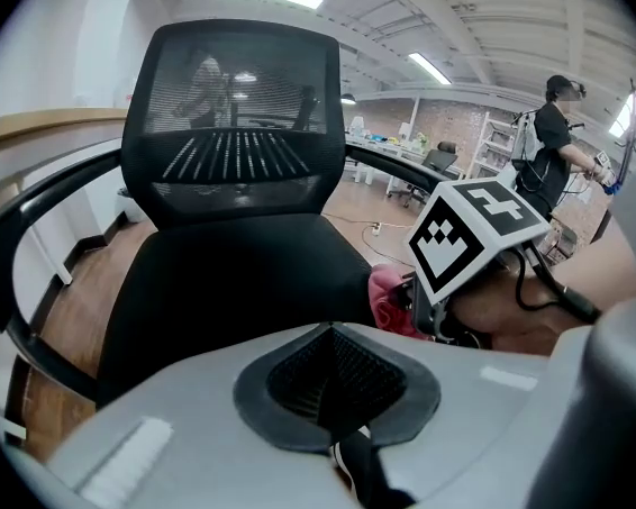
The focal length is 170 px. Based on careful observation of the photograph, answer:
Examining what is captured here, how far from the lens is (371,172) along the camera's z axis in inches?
103.76

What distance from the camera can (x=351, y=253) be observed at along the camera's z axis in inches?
15.01

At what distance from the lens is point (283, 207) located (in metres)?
0.451

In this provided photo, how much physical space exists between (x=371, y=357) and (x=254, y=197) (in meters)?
0.417

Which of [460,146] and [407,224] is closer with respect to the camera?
[407,224]

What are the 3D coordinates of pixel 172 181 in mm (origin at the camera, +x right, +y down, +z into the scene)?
(-305, -146, 275)

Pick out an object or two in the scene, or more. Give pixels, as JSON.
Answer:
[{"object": "mesh backrest", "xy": [236, 117]}]

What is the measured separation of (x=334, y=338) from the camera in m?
0.101

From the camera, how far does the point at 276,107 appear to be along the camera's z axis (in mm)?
293

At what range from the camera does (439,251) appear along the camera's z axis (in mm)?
101

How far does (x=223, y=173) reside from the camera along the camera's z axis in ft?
1.057

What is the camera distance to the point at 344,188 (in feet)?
7.595

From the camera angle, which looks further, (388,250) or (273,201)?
(388,250)

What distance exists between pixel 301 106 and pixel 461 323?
1.523ft

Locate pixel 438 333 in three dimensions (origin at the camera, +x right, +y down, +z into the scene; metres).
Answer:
(0.090, 0.061, 0.106)

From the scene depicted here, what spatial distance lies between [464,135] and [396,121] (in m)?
1.943

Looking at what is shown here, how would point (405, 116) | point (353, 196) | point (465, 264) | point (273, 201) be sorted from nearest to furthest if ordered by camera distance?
point (465, 264)
point (273, 201)
point (353, 196)
point (405, 116)

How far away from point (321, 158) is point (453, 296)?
0.377m
